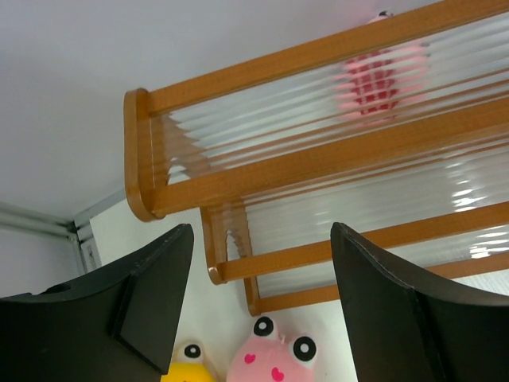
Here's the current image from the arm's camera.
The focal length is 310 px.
Question: Which direction, left or right from the camera's perspective, does the pink stuffed toy at <267, 358> travel if someone pushes it directly away from the yellow toy at <188, 368>?
Answer: Right.

Question: Suppose the yellow toy at <188, 368> is dragged straight away from the pink stuffed toy at <267, 358>. Which way does it move in the camera's view, right or left?
Answer: Left.

